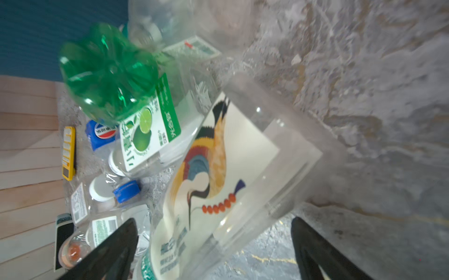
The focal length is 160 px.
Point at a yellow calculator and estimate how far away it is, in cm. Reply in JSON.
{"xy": [69, 130], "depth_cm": 43.9}
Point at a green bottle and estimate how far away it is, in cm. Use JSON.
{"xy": [108, 70], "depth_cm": 10.6}
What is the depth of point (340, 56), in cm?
9.2
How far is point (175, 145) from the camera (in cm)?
12.2
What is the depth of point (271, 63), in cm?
11.6
